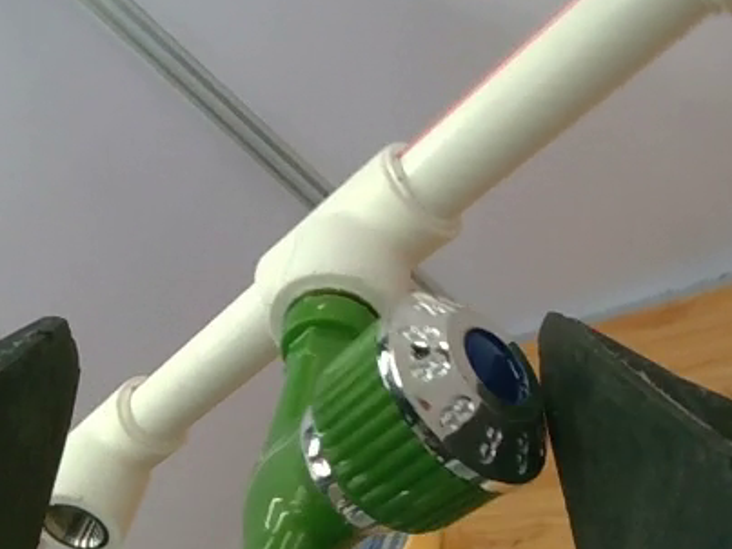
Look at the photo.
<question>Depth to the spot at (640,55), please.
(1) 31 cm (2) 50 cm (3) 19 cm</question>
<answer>3</answer>
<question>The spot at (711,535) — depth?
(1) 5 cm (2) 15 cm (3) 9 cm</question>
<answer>3</answer>
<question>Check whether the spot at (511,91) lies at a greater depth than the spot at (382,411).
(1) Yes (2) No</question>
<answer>1</answer>
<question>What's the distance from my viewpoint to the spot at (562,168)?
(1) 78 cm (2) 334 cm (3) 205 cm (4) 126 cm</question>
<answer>1</answer>
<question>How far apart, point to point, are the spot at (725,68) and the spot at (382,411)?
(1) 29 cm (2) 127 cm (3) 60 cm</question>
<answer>3</answer>
